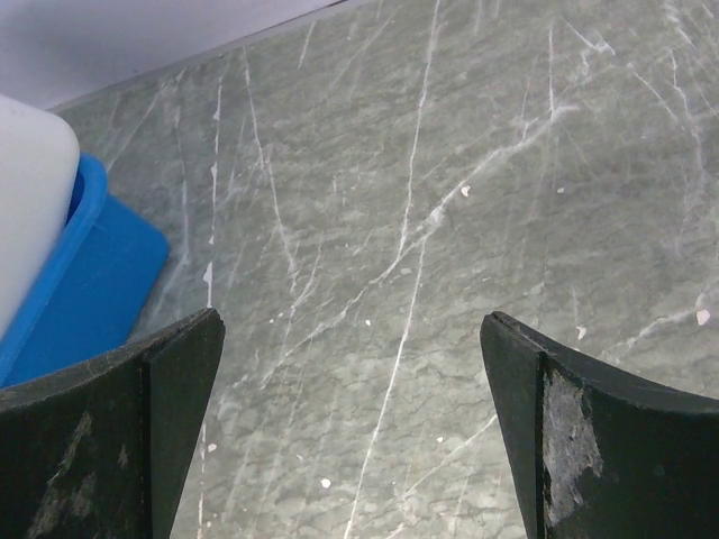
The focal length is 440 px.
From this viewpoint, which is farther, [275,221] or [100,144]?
[100,144]

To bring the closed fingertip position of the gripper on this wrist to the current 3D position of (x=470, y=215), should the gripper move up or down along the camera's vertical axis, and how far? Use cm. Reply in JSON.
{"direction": "up", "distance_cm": 6.0}

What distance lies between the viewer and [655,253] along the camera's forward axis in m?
0.32

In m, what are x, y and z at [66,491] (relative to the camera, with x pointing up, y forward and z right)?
(-0.036, 0.070, -0.048)

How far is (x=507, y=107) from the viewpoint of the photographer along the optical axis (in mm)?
394

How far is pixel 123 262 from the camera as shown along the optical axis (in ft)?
1.33

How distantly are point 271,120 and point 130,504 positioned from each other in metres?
0.44

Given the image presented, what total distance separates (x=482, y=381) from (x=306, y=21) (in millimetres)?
438

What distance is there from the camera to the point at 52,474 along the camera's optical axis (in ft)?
0.22

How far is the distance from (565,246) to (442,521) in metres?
0.22

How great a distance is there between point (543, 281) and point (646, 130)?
149mm

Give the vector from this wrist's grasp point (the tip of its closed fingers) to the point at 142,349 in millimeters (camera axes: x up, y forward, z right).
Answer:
(-2, -49, -49)

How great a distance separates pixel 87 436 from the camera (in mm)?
74

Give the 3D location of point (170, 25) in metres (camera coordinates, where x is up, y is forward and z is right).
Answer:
(0.290, 0.525, -0.237)

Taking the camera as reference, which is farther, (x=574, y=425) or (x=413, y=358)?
(x=413, y=358)

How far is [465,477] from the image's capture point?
1.039 feet

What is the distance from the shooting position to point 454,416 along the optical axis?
13.05 inches

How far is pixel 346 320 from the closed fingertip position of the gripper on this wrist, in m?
0.23

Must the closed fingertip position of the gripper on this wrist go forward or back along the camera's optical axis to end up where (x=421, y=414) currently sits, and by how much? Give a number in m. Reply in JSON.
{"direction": "forward", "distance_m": 0.190}

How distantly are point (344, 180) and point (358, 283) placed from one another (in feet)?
0.35

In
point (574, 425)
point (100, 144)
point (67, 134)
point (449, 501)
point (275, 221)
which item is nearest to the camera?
point (574, 425)

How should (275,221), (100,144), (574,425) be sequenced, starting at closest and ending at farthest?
(574,425), (275,221), (100,144)

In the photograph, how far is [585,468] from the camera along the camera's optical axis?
8.4cm

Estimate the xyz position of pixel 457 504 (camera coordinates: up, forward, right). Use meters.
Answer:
(-0.170, 0.313, 0.064)

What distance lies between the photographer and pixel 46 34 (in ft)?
1.72

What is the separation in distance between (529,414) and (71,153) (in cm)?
38.3
